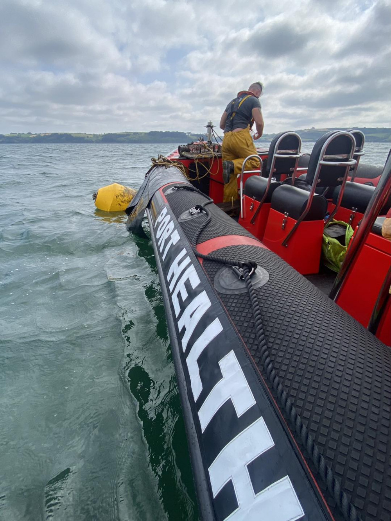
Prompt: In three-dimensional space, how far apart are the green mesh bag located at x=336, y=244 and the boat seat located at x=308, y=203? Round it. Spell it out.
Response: forty-three centimetres

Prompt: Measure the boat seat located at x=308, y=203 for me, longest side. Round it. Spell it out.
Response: one hundred fifteen centimetres

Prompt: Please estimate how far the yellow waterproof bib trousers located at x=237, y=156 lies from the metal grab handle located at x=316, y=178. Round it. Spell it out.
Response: two hundred thirty-three centimetres

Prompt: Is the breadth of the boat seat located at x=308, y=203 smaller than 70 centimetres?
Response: yes

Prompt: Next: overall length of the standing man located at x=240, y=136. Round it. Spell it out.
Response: one hundred sixty-two centimetres

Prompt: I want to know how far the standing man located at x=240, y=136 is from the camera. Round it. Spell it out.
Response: four hundred thirty-eight centimetres

